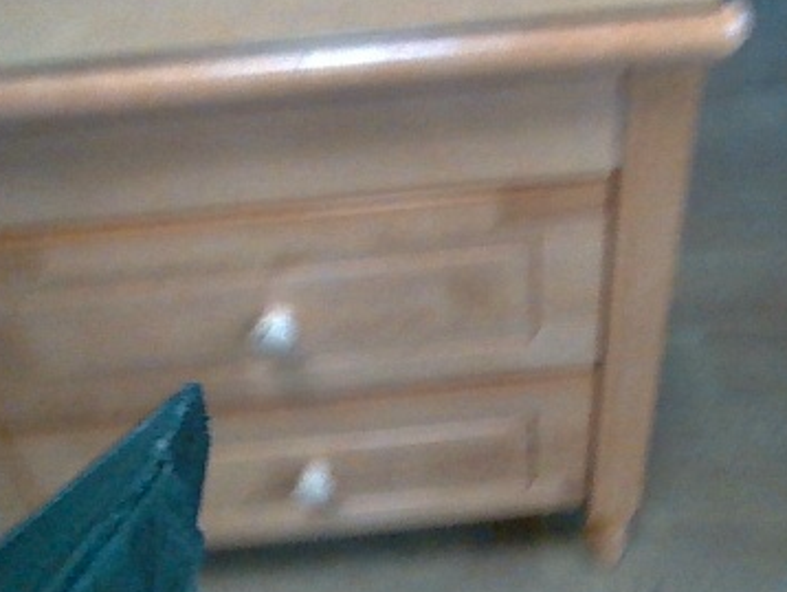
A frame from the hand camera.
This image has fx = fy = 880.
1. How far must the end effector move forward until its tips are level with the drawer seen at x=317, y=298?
12.4 inches
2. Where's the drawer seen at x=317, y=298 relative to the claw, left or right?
Left
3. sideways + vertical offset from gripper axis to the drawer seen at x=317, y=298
Left 2.8 inches / down 8.4 inches
